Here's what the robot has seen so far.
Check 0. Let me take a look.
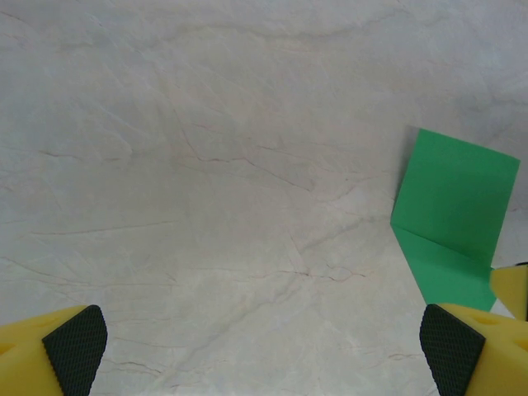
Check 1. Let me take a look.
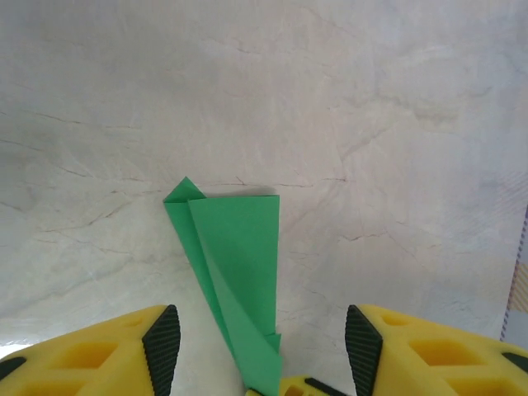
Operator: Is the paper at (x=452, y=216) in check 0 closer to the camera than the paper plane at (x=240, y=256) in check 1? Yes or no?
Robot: No.
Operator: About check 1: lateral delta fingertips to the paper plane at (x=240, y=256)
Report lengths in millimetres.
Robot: Left 13 mm.
